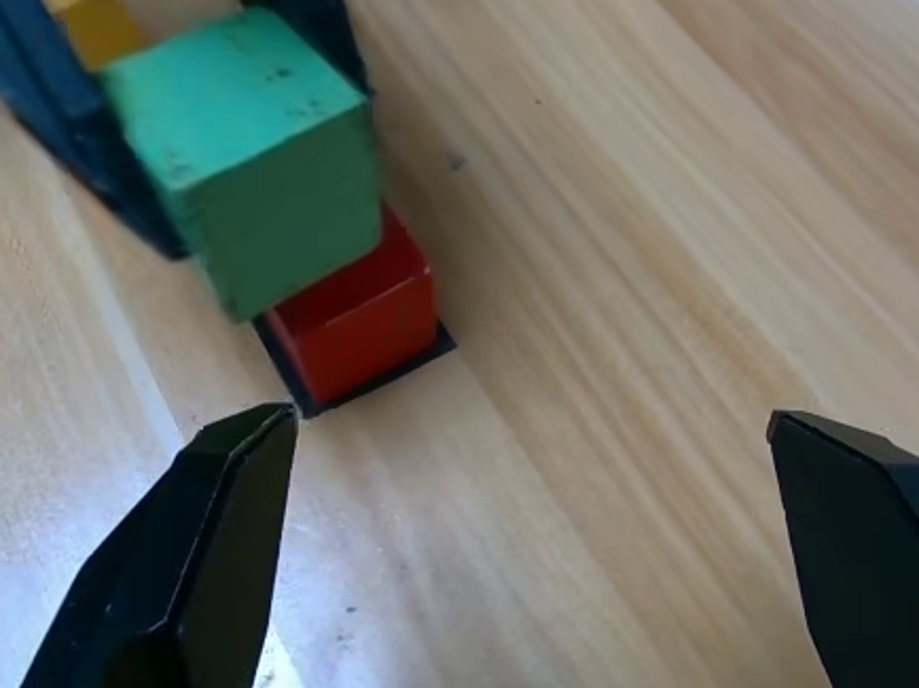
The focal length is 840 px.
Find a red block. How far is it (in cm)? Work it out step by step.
Pixel: (358, 324)
Edge pixels: (285, 350), (426, 265)
Size in the image = sqrt((426 - 285)^2 + (350 - 265)^2) = 165 px
True size ≈ 4.1 cm
Depth = focal length * true size / size in the image = 840 * 4.1 / 165 = 20.9 cm
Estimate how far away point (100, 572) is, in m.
0.084
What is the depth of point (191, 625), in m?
0.083
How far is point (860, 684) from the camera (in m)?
0.099
